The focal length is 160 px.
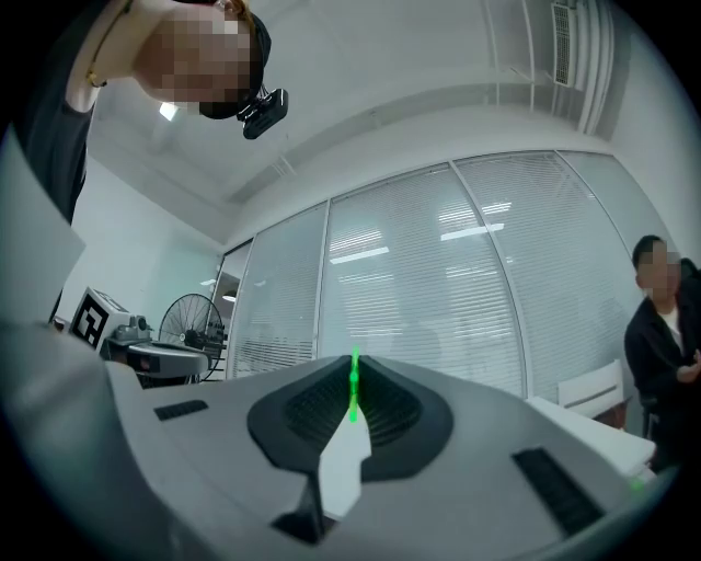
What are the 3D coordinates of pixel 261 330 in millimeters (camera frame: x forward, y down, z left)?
(1193, 418, 731)

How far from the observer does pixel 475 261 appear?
2.463 ft

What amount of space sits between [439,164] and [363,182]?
0.643 metres

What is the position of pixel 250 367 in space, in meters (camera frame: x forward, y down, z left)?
(1.110, 0.720, 0.823)

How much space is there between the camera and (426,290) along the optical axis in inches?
32.20

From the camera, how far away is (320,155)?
1965mm

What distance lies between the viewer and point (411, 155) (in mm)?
1230

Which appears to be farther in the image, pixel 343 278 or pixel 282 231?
pixel 282 231

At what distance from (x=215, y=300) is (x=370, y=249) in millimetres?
2288

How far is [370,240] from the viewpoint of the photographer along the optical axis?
1085mm

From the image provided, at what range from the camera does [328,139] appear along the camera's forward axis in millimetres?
1834

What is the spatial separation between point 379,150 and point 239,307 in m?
2.124

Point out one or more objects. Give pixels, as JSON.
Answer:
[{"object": "stick", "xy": [355, 389]}]

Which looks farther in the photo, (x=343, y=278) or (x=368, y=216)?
(x=368, y=216)

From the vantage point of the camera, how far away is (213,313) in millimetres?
1849

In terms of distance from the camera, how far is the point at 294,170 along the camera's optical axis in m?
2.086

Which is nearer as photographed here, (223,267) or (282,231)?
(282,231)

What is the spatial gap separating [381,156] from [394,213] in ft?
2.617
